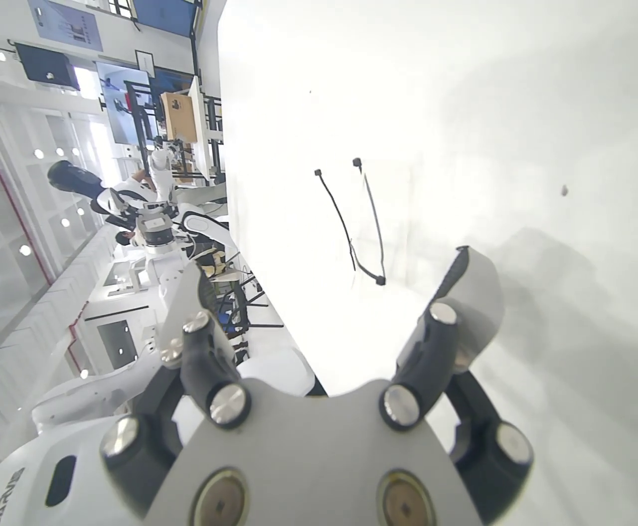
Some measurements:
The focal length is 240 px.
<question>I want the one farther from the camera, pixel (380, 21) or pixel (159, 51).</question>
<answer>pixel (159, 51)</answer>
<question>the depth at pixel (276, 300) (centimetres)? Just the number.</question>
<answer>44.3</answer>
<question>Is the distance from the camera to pixel (409, 174) smaller than the distance from the camera to pixel (79, 179)?</question>
<answer>Yes.</answer>
